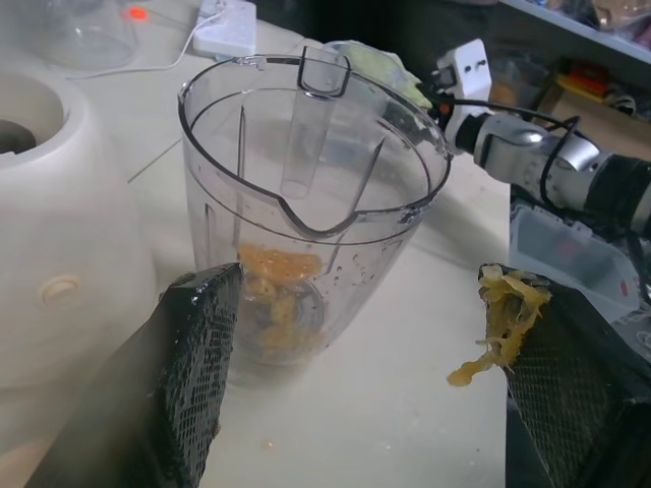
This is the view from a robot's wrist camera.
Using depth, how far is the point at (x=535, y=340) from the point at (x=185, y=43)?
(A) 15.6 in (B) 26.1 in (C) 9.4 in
(B)
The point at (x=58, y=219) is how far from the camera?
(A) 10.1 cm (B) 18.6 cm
(B)
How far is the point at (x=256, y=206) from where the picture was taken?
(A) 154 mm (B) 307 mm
(A)
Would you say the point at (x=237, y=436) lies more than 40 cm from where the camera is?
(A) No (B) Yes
(A)
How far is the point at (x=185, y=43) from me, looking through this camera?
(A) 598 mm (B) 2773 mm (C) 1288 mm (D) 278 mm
(A)
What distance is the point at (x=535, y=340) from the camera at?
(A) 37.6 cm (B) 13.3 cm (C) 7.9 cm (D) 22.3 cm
(C)
